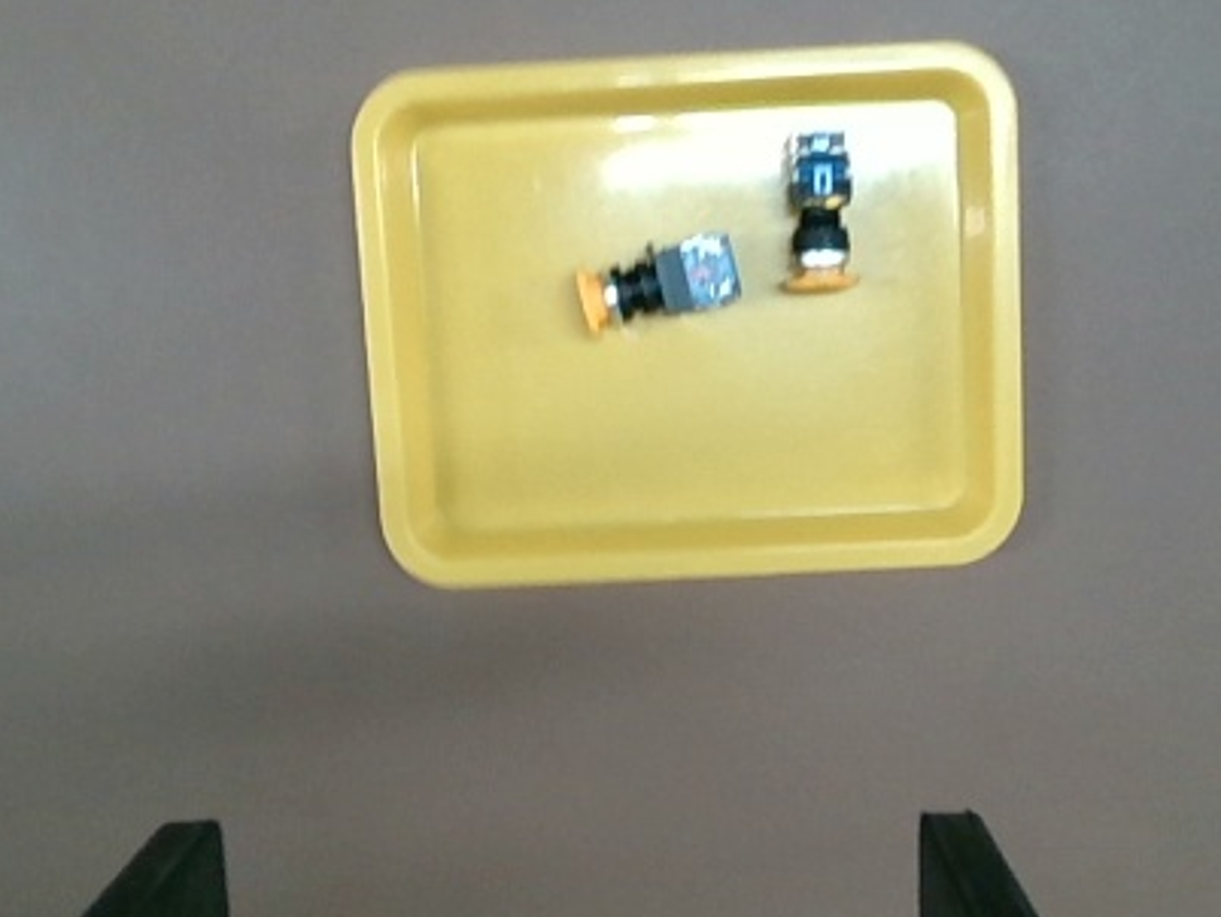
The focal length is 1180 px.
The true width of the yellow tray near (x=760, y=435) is 13 inches.
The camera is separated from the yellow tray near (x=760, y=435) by 25 inches.
